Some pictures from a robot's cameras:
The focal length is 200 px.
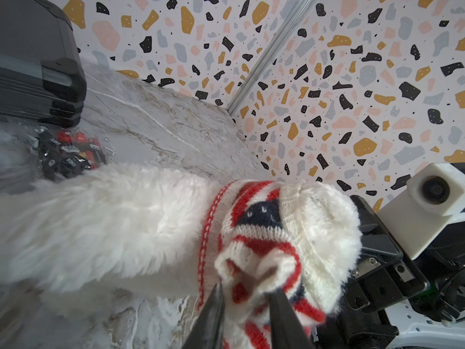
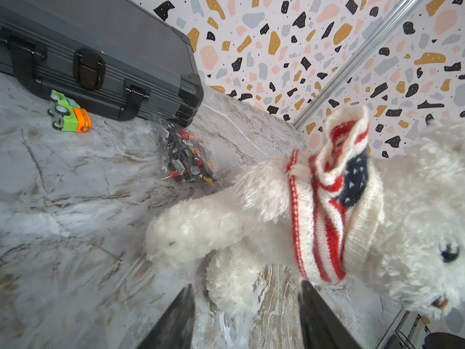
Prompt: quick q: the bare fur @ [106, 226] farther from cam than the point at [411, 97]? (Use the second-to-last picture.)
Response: No

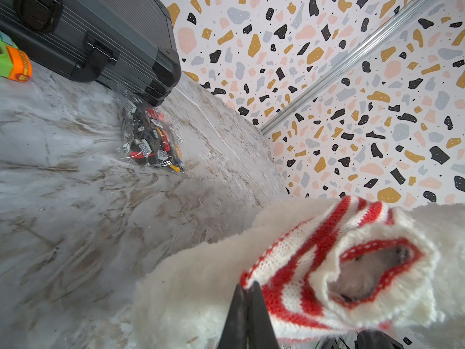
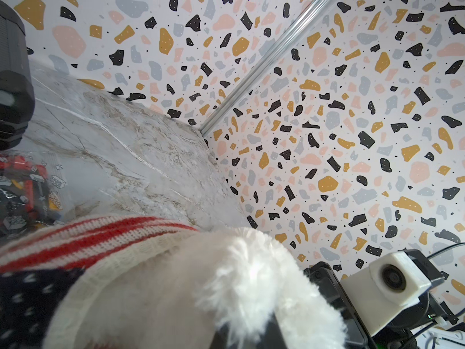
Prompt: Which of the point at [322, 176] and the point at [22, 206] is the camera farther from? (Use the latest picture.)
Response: The point at [322, 176]

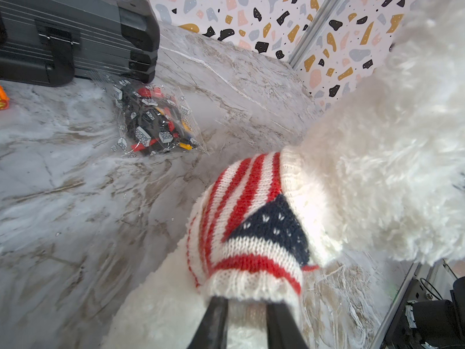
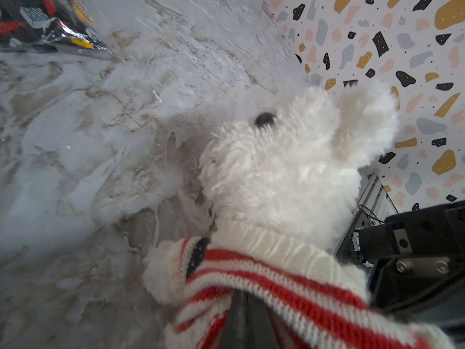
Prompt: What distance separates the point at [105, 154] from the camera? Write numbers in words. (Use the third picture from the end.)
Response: Forty-three centimetres

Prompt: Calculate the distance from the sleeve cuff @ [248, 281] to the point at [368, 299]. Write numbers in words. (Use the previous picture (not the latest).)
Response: Thirty-seven centimetres

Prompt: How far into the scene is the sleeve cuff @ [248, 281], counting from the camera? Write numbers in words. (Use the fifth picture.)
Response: Eight centimetres

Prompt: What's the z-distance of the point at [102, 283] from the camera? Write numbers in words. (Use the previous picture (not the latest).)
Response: Nineteen centimetres

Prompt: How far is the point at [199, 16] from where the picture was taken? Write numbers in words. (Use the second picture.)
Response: Fifty-two centimetres

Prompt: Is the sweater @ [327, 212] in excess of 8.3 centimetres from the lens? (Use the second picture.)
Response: Yes

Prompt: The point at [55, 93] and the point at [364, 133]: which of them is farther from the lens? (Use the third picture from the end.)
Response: The point at [364, 133]

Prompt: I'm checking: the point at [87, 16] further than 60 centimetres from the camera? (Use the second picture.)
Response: No

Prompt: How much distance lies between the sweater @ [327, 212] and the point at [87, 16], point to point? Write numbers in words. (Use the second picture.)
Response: Thirty-nine centimetres

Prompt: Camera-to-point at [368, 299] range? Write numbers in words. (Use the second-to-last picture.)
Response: Thirty-one centimetres

